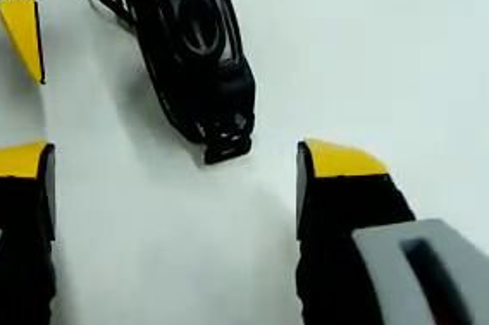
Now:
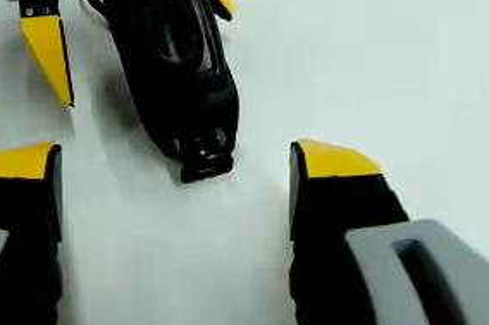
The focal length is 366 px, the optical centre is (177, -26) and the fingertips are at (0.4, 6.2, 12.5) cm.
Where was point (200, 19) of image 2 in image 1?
[222, 13]
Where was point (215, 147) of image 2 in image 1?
[235, 130]
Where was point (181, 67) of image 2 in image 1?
[204, 57]
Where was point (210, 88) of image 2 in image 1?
[230, 76]
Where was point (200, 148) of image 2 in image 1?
[221, 132]
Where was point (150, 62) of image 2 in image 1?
[176, 52]
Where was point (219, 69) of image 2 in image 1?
[238, 59]
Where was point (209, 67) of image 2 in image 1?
[229, 57]
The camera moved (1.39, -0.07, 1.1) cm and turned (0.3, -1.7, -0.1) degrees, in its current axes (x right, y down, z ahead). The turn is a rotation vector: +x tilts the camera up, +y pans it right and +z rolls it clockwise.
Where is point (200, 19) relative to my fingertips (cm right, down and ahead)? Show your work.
In image 1: (222, 13)
Lens distortion: small
Without the rotation = (222, 13) rotated by (-0.3, 1.7, 0.1) degrees = (233, 15)
Shift in x = 233 - 200 = 33 px
Pixels from centre = 233 - 177 = 56 px
Depth = (focal length * move right - pixels from centre * move ahead) / shift = (366 * 1.39 - 56 * 1.1) / 33 = (508.74 - 61.6) / 33 = 447.14 / 33 = 13.5 cm
Right of the camera = (x - centre x) * depth / focal length = (200 - 177) * 13.5 / 366 = 0.8 cm
Down from the camera = (y - centre y) * depth / focal length = (19 - (-26)) * 13.5 / 366 = 1.7 cm
Offset = (right, down, depth) - fingertips = (0.8, 1.7, 13.5) - (0.4, 6.2, 12.5) = (0.4, -4.5, 1.0) cm
Between the fingers? no
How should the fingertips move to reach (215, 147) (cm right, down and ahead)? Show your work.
In image 1: (235, 130)
Lens distortion: significant, but it mostly cancels in the depth
Without the rotation = (235, 130) rotated by (-0.3, 1.7, 0.1) degrees = (246, 133)
Shift in x = 246 - 215 = 31 px
Pixels from centre = 246 - 177 = 69 px
Depth = (focal length * move right - pixels from centre * move ahead) / shift = (366 * 1.39 - 69 * 1.1) / 31 = (508.74 - 75.9) / 31 = 432.84 / 31 = 14.0 cm
Right of the camera: about 1.6 cm
Down from the camera: about 7.2 cm
Offset = (right, down, depth) - fingertips = (1.6, 7.2, 14.0) - (0.4, 6.2, 12.5) = (1.2, 1.0, 1.5) cm
Between the fingers? maybe
